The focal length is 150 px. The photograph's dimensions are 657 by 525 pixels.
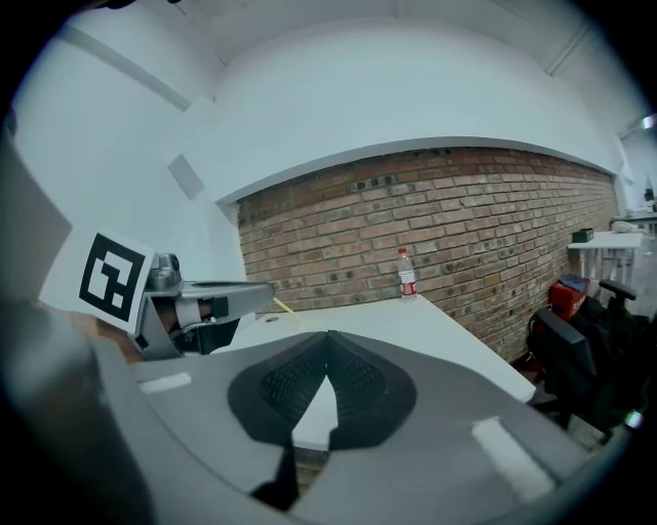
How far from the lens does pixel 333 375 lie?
0.094 metres

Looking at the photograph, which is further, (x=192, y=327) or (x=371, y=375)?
(x=192, y=327)

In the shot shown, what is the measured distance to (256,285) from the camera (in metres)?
0.159

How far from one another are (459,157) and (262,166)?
100.6 centimetres

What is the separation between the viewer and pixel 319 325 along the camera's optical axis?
1.870 feet

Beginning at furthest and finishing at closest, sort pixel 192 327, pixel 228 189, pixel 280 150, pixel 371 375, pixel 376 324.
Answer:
pixel 228 189, pixel 280 150, pixel 376 324, pixel 192 327, pixel 371 375

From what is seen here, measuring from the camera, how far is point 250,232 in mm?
833

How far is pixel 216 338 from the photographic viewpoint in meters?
0.147

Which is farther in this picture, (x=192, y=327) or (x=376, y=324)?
(x=376, y=324)

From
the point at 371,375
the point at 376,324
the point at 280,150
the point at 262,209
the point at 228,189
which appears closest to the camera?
the point at 371,375

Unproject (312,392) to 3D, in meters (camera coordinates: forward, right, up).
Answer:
(0.086, -0.011, -0.090)

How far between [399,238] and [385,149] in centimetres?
41.0

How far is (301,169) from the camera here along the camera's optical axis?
0.653 metres

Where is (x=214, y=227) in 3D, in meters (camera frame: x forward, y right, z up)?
(0.703, -0.609, 0.172)

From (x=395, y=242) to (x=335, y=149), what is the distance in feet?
1.606

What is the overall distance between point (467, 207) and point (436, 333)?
2.150 feet

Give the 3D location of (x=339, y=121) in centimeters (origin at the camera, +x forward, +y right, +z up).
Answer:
(56.3, 4.6, 62.4)

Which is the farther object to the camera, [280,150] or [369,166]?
[369,166]

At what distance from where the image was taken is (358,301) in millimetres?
717

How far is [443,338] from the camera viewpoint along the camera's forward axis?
302 millimetres

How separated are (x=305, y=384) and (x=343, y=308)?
0.660 meters

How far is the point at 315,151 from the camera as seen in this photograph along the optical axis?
591 millimetres

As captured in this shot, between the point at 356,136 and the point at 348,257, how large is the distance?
1.780 ft
